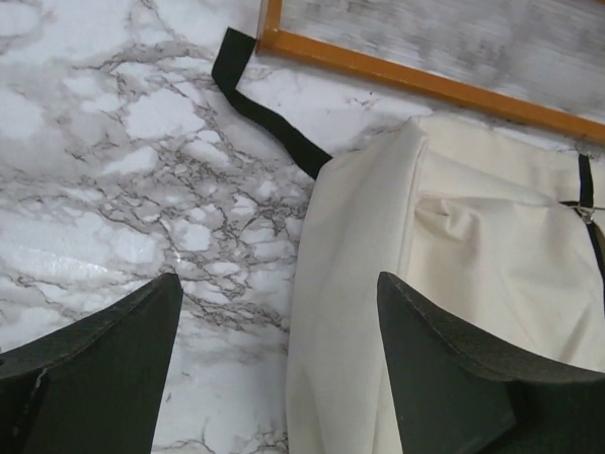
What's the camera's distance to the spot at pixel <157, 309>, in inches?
4.7 in
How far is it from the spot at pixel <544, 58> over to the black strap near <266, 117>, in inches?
12.7 in
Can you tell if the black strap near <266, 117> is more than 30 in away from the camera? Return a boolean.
false
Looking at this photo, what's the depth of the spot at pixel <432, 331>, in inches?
3.6 in
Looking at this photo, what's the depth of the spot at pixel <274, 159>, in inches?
14.2 in
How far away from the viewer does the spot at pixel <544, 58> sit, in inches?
18.4 in
